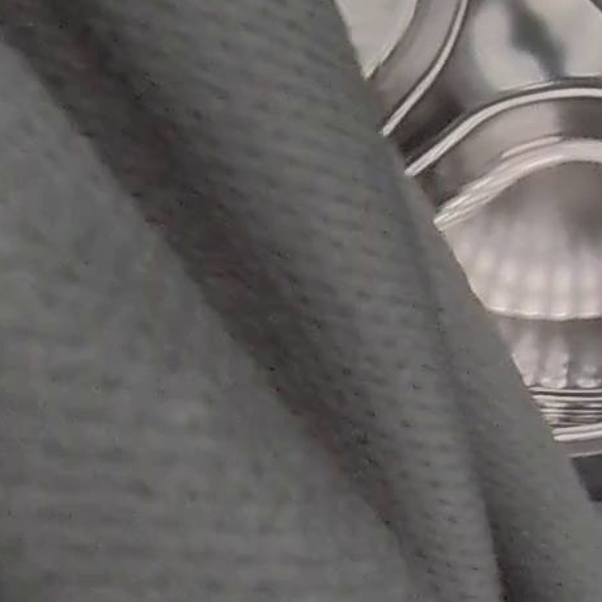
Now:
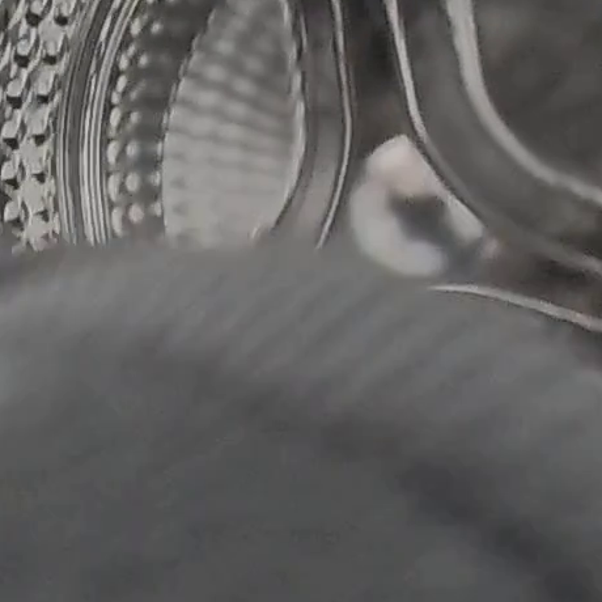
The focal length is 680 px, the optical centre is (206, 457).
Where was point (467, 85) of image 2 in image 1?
out of view
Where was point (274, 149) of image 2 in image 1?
out of view
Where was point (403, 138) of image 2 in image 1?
out of view
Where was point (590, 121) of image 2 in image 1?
out of view
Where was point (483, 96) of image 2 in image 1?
out of view
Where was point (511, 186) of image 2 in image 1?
out of view
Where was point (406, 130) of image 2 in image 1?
out of view
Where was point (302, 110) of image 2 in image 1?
out of view
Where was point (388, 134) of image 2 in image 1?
out of view
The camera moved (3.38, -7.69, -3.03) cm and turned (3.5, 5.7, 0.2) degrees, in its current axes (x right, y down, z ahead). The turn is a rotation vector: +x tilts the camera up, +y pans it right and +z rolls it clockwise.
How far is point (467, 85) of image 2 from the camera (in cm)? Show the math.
Match in image 1: out of view, so can't triangulate
Depth by eye ~ 34.0 cm
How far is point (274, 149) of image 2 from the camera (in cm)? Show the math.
Match in image 1: out of view, so can't triangulate
Depth by eye ~ 40.9 cm
